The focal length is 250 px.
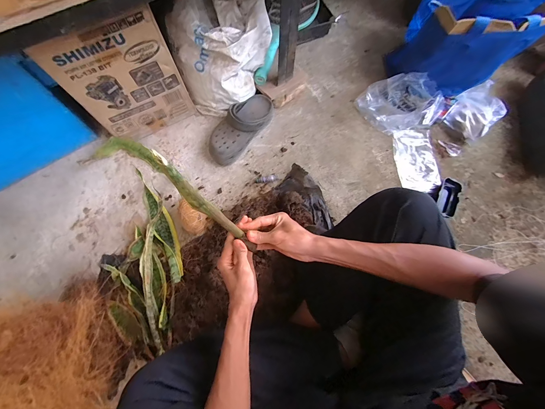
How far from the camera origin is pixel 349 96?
2.623ft

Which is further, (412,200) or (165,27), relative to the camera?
(165,27)

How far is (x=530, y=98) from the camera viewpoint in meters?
0.760

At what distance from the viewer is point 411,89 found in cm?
75.4

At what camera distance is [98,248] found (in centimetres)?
65.1

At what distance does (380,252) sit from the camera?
1.263ft

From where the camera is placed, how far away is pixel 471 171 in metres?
0.723

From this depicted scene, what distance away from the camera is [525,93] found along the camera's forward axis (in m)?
0.770

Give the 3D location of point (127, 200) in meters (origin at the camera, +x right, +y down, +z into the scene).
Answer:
(-0.398, -0.010, 0.686)

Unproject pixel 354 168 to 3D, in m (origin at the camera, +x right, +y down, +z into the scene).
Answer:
(0.238, -0.105, 0.720)

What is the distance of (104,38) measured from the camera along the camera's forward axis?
0.477 metres

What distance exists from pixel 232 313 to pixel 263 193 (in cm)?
35.8

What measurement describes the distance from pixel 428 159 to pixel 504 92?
40.6 cm

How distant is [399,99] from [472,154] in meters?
0.268

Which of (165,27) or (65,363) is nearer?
(65,363)

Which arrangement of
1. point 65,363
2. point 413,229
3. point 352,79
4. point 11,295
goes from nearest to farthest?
1. point 413,229
2. point 65,363
3. point 11,295
4. point 352,79

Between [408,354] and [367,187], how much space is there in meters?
0.417

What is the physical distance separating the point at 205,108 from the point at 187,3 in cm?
24.7

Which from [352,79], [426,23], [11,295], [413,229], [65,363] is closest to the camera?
[413,229]

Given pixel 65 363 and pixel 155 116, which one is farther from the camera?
pixel 155 116

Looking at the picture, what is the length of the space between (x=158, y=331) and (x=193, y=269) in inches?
6.05

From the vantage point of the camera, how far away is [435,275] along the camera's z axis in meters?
0.367

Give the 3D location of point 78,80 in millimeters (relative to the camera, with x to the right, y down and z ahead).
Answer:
(-406, -259, 520)
